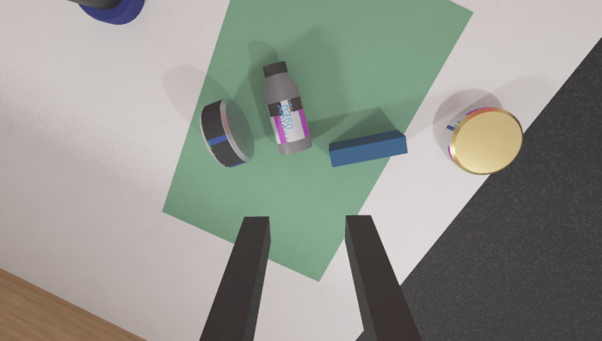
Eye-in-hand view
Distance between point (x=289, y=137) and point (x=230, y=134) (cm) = 7.4
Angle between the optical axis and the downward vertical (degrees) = 18
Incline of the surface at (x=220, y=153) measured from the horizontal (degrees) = 24
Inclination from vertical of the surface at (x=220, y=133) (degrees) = 82
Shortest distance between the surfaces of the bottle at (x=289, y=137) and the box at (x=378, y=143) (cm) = 2.2
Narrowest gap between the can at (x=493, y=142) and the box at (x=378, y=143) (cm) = 5.5
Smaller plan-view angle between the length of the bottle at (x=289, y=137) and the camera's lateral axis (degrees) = 76
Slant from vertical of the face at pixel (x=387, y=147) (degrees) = 90
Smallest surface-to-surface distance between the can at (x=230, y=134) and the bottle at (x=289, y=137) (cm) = 3.3
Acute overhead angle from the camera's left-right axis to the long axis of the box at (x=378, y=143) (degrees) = 13
